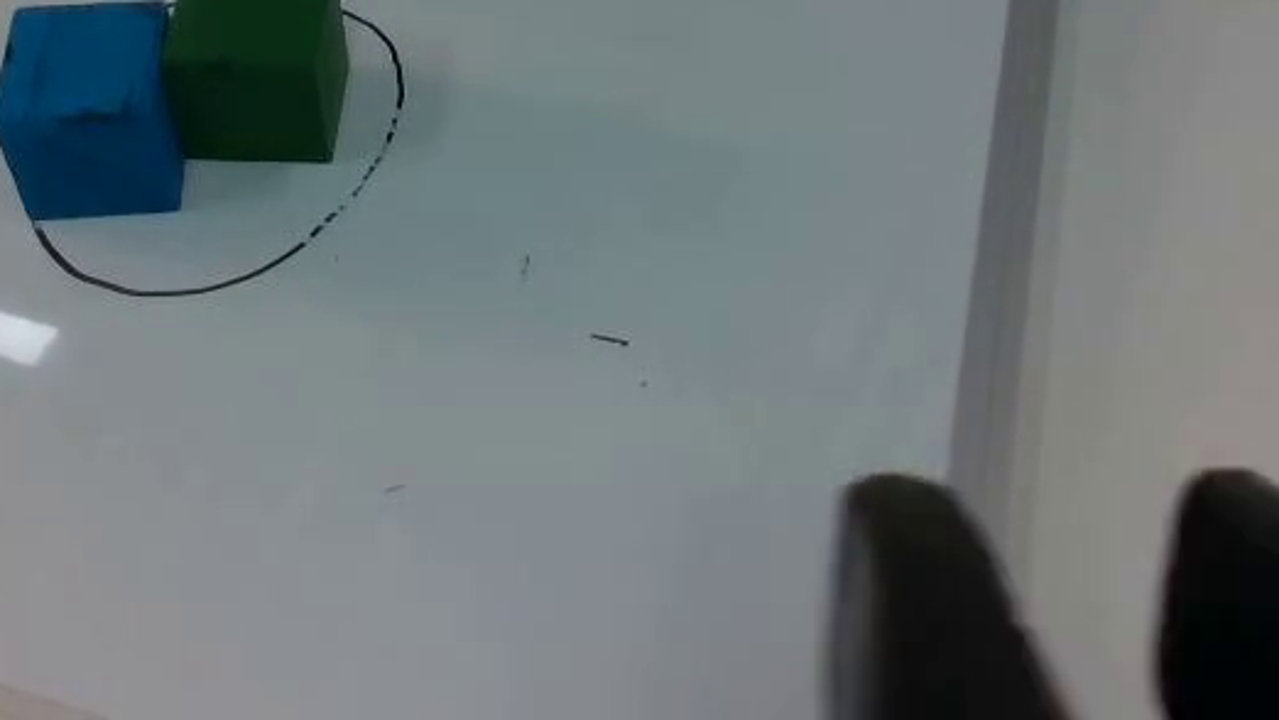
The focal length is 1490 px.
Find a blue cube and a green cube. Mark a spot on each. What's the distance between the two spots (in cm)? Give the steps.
Blue cube: at (84, 131), depth ≈ 45.6 cm
Green cube: at (258, 45), depth ≈ 46.7 cm
Gap across the image ≈ 5.8 cm
Depth gap = 46.7 - 45.6 = 1.1 cm
Total distance = √(gap across the image² + depth gap²) = √(5.8² + 1.1²) = 5.9 cm
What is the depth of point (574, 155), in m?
0.503
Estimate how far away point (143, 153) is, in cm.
46.9
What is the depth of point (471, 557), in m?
0.408
